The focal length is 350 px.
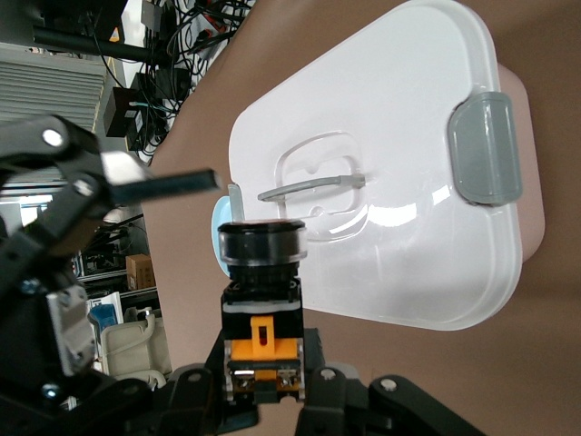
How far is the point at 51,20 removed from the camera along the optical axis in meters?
0.894

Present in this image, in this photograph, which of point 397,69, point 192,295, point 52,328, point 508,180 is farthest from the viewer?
point 192,295

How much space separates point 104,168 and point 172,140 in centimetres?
96.0

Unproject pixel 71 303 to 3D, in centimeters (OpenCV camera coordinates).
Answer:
(-10.8, 4.1, 17.0)

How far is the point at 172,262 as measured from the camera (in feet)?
3.853

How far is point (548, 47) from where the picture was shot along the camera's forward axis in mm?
306

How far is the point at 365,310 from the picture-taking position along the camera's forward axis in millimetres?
307

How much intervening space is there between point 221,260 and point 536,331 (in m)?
0.340

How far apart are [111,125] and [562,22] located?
51.92 inches

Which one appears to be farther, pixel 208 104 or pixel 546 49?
pixel 208 104

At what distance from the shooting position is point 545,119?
1.026ft

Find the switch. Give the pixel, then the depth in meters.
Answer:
[261,300], 0.127 meters

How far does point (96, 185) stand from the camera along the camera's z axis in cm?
15.5

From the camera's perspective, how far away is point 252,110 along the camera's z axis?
407 mm

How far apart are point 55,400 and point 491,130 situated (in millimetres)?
268

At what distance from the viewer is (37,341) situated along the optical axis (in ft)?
0.535

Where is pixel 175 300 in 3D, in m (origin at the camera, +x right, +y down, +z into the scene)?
(-0.396, 0.274, 1.187)

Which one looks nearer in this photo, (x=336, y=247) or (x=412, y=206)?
(x=412, y=206)
